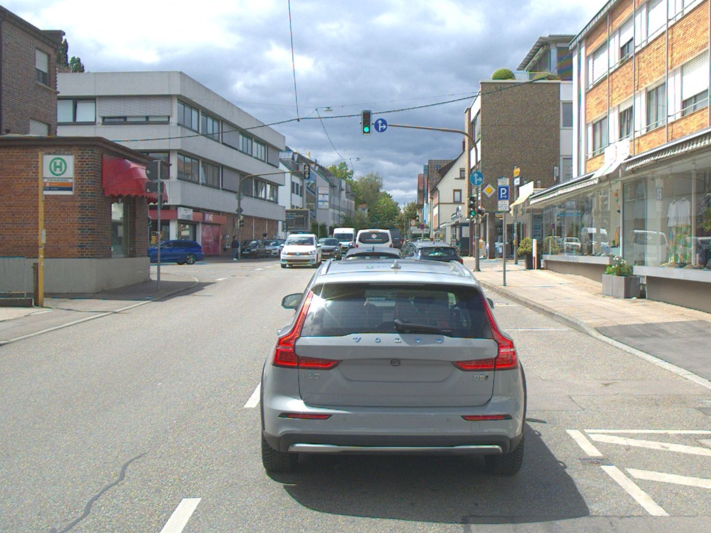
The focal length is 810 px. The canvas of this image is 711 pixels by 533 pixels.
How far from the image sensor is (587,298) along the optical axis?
1978 centimetres

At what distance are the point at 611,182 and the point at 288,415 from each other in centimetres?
1864

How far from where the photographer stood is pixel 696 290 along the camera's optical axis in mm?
16476

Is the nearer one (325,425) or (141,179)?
(325,425)

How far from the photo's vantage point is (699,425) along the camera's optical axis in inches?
288

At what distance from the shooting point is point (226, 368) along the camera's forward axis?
1073 cm

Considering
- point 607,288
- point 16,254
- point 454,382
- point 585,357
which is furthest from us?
point 16,254

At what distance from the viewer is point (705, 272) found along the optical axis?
50.0 ft

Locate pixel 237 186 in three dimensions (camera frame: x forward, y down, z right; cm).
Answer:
(7200, -667, -1028)

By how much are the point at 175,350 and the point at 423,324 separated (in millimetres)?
6731

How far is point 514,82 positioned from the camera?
51.5 metres

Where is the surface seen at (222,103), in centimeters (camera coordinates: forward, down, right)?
(6596, -1254, -1065)

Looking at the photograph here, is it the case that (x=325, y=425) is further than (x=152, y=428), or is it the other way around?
(x=152, y=428)

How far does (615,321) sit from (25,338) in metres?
10.5

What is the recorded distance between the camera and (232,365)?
1096 centimetres

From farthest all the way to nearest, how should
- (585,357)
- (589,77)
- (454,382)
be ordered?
(589,77), (585,357), (454,382)

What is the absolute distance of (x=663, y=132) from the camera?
25.0 metres

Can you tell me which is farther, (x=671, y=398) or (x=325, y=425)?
(x=671, y=398)

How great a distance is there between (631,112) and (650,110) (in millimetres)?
2575

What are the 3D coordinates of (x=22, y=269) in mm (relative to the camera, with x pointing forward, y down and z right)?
(23431, 70, -9338)

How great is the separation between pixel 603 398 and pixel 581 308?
357 inches

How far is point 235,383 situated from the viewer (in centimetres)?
963

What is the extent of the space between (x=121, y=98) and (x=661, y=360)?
52.1 meters
